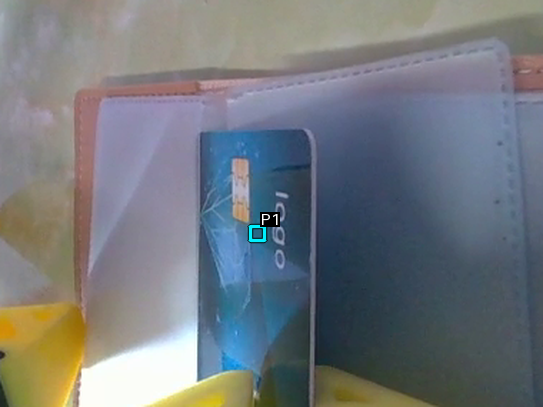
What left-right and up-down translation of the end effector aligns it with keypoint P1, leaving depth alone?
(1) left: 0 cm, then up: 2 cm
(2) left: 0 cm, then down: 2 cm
(1)
